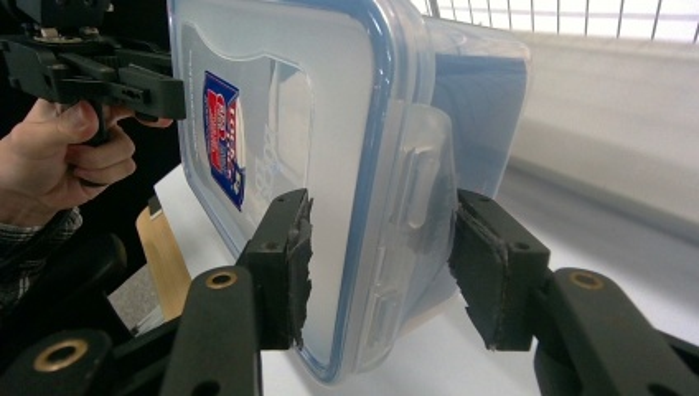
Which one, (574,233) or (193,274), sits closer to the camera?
(574,233)

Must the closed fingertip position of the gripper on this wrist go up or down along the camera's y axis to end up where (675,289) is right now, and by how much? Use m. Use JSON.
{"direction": "down", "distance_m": 0.039}

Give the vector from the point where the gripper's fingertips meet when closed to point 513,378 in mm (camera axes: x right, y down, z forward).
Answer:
(80, 89, 79)

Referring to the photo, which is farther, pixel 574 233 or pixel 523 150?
pixel 523 150

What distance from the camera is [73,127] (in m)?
0.220

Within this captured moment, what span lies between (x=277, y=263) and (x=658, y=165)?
0.252 metres

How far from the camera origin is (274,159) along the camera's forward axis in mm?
144

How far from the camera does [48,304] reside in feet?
1.246

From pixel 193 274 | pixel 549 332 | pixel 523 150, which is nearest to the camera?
pixel 549 332

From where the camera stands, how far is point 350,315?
0.096m

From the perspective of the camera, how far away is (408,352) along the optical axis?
22.3 centimetres

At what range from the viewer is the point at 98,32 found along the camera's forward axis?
247 millimetres

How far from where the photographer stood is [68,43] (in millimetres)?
222

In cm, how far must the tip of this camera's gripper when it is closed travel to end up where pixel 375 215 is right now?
2.8

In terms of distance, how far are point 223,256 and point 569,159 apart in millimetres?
309

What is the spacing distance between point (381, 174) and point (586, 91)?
27.7 cm

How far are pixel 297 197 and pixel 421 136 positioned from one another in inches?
1.42

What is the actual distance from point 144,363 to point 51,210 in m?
0.315

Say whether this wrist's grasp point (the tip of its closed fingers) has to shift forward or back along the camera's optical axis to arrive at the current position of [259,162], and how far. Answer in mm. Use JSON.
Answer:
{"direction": "forward", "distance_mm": 50}

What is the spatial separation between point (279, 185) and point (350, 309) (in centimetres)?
6.7

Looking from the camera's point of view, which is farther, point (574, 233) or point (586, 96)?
point (586, 96)

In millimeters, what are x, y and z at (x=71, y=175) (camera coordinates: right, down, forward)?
(-218, -18, 280)

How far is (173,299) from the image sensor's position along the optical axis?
36.7 cm

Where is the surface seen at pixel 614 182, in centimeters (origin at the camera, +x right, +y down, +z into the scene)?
(16.6, -1.0, 22.1)

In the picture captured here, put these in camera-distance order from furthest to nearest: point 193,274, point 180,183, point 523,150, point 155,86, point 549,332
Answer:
point 180,183, point 193,274, point 523,150, point 155,86, point 549,332

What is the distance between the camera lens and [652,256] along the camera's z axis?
0.657 ft

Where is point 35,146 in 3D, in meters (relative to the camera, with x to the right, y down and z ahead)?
(-0.207, -0.035, 0.235)
